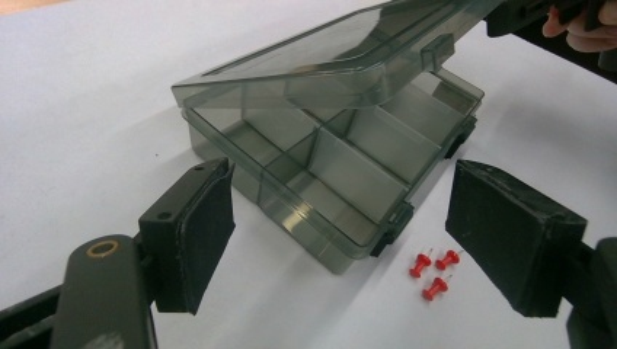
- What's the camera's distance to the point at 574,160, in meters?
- 0.295 meters
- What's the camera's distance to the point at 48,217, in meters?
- 0.166 meters
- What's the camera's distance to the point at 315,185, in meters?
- 0.213 meters
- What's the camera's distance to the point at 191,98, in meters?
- 0.176 meters
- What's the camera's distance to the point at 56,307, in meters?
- 0.061 meters
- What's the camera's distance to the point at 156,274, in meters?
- 0.069 meters
